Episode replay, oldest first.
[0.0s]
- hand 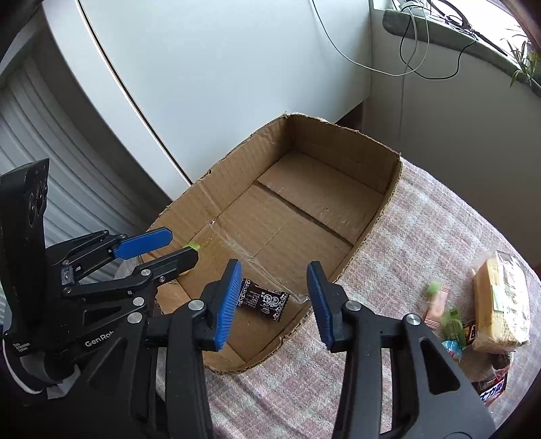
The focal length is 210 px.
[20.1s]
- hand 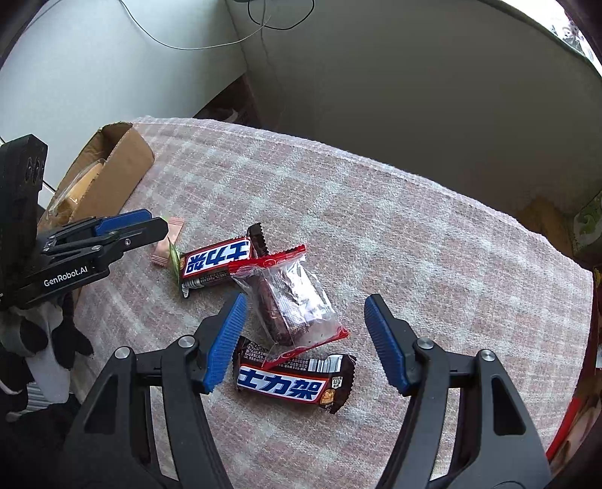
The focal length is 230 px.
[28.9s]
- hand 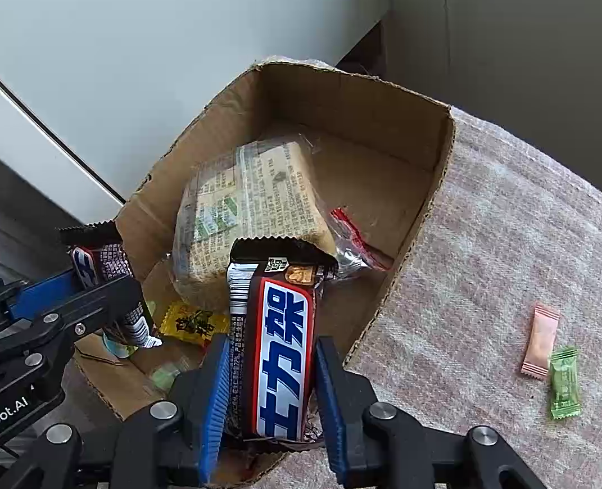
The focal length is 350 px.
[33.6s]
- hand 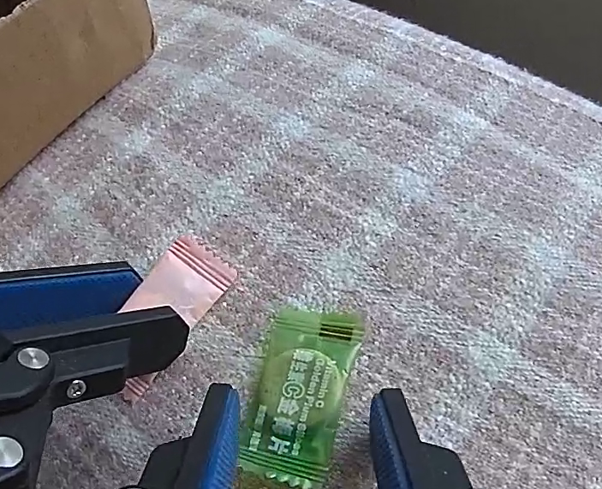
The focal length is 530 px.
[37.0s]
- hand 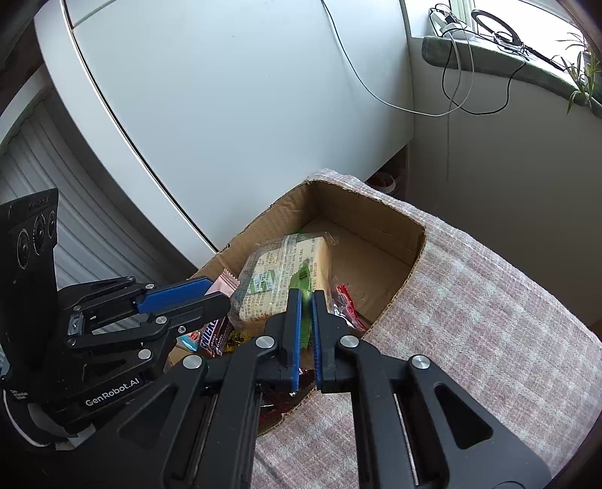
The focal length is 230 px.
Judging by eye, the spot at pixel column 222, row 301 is 139 millimeters from the camera.
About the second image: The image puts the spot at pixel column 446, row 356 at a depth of 64 millimeters.
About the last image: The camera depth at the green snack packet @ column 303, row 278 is 134 millimeters.
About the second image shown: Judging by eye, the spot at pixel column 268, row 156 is 216 millimeters from the camera.
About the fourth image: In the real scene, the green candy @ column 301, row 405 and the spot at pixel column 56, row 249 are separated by 103 millimeters, point to point.
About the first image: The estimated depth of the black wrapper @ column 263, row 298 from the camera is 180 millimeters.
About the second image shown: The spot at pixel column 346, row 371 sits 123 millimeters from the camera.
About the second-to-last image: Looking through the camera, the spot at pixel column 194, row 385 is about 137 millimeters away.
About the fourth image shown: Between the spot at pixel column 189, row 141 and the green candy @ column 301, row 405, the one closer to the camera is the green candy @ column 301, row 405.
